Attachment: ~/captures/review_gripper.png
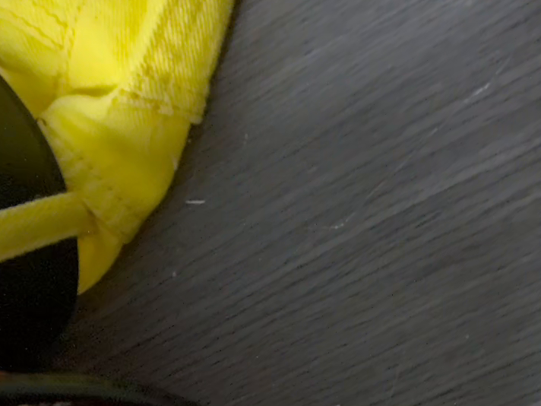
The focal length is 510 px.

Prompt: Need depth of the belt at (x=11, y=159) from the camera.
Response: 16.4 centimeters

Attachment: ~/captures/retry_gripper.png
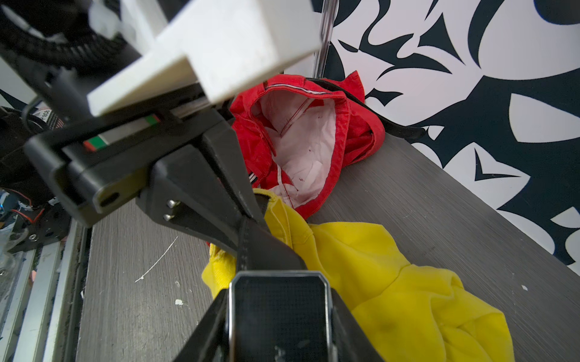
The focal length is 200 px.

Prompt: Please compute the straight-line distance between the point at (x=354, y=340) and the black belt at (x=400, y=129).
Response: 59.6 centimeters

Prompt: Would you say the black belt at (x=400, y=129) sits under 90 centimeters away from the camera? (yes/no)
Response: yes

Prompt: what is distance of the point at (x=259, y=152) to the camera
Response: 40.2 centimeters

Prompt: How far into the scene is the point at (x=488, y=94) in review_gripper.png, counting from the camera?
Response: 14.1 centimeters

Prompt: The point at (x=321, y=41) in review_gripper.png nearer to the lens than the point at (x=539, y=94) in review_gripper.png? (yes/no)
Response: no

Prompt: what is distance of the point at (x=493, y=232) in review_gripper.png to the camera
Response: 13.5 centimeters

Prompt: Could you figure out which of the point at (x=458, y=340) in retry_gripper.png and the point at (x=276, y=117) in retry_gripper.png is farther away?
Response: the point at (x=276, y=117) in retry_gripper.png

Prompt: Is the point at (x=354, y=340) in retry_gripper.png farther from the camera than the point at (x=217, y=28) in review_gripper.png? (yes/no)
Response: no

